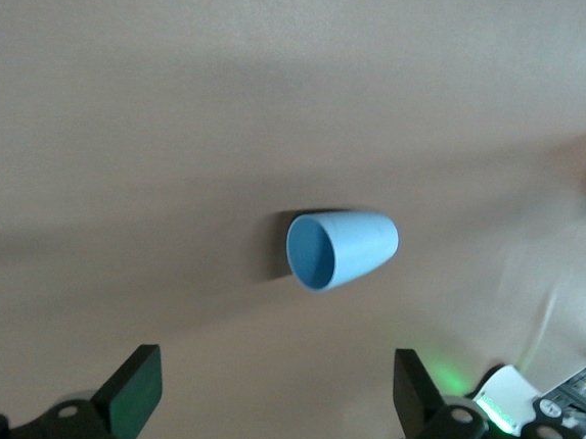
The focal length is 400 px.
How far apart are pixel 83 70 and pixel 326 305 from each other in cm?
35.2

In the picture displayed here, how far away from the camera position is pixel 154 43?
0.291 metres

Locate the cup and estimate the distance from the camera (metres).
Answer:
(343,250), 0.366 metres

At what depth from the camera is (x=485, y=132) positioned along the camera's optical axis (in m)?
0.525

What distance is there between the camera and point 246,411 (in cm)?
48.2

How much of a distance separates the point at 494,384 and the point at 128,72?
34.56 inches

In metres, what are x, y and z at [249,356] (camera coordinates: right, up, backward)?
(-0.050, -0.157, -0.451)

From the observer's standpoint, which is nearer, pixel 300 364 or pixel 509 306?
pixel 300 364

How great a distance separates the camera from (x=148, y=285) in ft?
1.170

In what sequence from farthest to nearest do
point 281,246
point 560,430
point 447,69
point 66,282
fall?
1. point 447,69
2. point 281,246
3. point 66,282
4. point 560,430

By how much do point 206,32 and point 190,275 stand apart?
0.211 metres

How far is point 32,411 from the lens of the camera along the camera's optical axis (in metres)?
0.343

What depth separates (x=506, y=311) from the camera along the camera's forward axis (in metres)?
0.764

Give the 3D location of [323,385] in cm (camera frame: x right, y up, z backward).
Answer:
(4.2, -22.9, -54.2)

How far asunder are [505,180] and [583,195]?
0.294 m

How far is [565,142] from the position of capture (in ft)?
2.114

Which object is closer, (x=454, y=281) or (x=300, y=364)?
(x=300, y=364)

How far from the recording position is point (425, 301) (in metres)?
0.599
